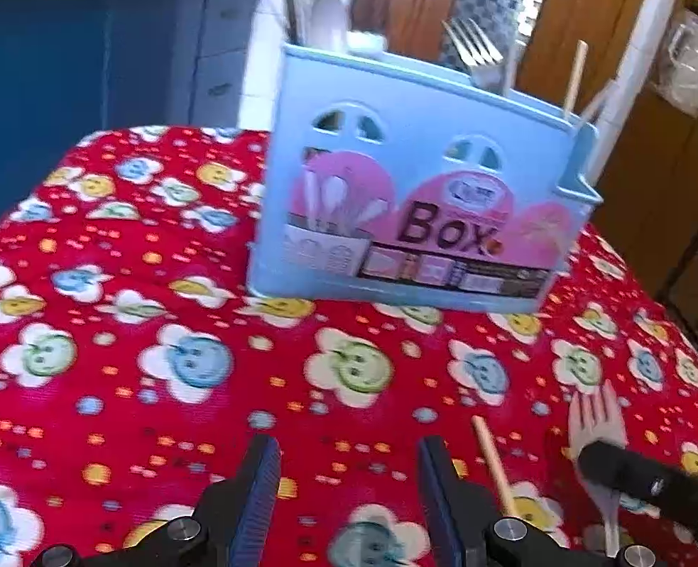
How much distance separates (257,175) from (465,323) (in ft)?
0.74

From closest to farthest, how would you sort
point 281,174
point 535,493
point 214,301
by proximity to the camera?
point 535,493, point 281,174, point 214,301

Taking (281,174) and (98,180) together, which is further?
(98,180)

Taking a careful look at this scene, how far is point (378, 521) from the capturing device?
151mm

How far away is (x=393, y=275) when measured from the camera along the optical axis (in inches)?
9.48

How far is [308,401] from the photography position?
18.7cm

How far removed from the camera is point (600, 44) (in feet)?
3.61

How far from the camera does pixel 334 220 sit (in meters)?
0.22

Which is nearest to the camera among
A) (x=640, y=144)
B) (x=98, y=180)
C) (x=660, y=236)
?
(x=98, y=180)

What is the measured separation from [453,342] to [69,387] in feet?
0.64

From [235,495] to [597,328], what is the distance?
27.7cm

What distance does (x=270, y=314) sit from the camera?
21.9cm

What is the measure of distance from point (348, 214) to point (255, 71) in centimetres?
134.3

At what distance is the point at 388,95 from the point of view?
181 millimetres

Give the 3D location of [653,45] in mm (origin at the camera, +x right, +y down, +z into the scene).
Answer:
(960, -801, 1003)

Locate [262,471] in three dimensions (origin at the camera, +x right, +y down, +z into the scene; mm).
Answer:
(-22, 47, 103)

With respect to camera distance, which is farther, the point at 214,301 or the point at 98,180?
the point at 98,180

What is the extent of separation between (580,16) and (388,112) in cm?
138.1

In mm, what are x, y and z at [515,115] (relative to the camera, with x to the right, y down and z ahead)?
(78, -81, 187)

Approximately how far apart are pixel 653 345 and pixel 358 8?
4.231ft

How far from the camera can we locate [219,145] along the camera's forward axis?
394 mm

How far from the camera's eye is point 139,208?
300mm

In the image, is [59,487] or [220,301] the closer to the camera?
[59,487]
